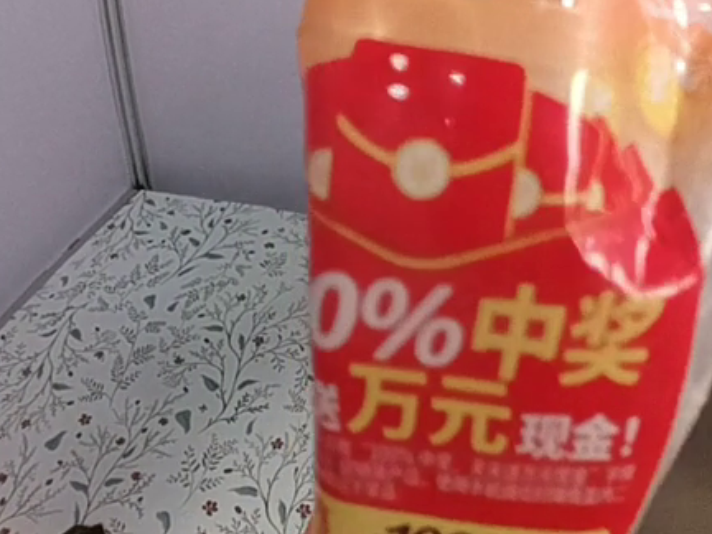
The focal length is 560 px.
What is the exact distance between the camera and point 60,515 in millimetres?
497

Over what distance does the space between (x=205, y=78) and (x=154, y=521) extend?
71.8cm

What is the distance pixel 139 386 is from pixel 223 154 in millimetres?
502

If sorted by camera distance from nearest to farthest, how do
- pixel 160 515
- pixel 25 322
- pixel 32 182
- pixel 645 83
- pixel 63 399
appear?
pixel 645 83 → pixel 160 515 → pixel 63 399 → pixel 25 322 → pixel 32 182

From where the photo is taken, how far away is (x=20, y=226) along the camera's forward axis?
30.19 inches

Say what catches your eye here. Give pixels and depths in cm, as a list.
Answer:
- glossy label [515,304]: 4.4 cm

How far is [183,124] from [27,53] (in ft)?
1.098

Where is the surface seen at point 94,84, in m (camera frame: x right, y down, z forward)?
(-0.457, -0.323, 0.881)

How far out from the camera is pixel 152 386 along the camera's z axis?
64.7 centimetres

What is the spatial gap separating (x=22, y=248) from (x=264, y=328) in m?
0.421

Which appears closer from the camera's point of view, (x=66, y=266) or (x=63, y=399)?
(x=63, y=399)

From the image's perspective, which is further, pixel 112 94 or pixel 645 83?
pixel 112 94

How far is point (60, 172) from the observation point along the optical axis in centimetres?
83.9

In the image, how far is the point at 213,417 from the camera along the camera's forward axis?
0.615 m

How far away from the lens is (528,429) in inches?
1.83

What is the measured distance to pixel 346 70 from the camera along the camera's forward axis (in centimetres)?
4.5

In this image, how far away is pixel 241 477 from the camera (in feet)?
1.820

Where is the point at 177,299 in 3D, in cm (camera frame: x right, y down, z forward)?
(-25.5, 4.5, 77.4)
